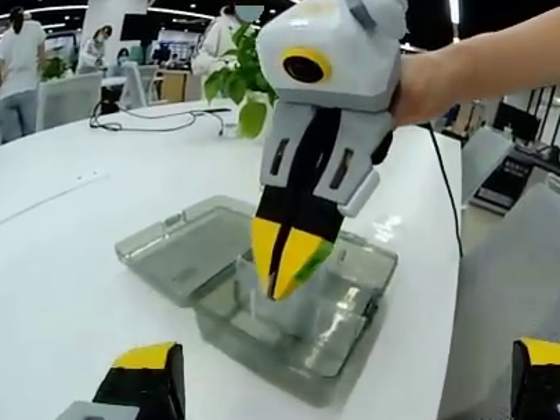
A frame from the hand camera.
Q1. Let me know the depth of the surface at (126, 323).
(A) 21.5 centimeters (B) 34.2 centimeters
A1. A

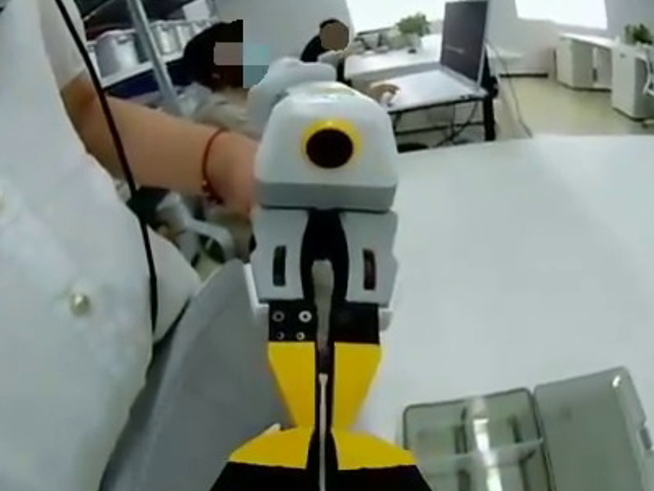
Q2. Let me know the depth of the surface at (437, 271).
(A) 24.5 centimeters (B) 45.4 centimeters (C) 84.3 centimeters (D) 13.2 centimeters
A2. B

